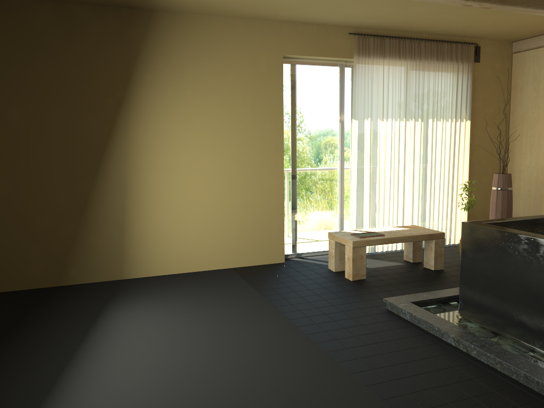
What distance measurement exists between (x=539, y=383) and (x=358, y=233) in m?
2.53

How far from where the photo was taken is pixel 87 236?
4.61 meters

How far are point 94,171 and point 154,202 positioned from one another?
2.12 ft

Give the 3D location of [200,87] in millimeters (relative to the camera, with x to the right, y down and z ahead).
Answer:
(-741, -1127, 4851)

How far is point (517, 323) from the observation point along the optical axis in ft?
10.1

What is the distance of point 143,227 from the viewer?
479cm

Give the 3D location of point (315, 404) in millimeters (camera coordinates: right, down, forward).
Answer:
(225, 1075, 2445)

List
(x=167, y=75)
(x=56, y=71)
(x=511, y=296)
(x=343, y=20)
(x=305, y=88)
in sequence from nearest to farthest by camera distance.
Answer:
1. (x=511, y=296)
2. (x=56, y=71)
3. (x=167, y=75)
4. (x=343, y=20)
5. (x=305, y=88)

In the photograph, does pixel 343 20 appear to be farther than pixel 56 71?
Yes

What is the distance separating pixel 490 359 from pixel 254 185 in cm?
298

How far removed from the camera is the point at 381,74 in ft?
18.2

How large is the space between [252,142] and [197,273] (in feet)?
4.97

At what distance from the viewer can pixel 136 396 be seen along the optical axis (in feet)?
8.34

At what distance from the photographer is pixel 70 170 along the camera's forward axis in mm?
4496

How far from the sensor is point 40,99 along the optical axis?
434 centimetres

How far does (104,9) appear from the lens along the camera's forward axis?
446cm

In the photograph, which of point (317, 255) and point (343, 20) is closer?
point (343, 20)

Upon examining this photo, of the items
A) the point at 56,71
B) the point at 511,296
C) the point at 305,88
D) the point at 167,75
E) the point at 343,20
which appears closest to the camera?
the point at 511,296

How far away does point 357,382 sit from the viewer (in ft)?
8.74

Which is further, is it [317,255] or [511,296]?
[317,255]

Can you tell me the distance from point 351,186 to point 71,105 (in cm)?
312

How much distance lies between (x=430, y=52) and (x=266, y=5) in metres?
2.34

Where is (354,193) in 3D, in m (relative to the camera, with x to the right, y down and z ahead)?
(0.97, -0.04, 5.57)
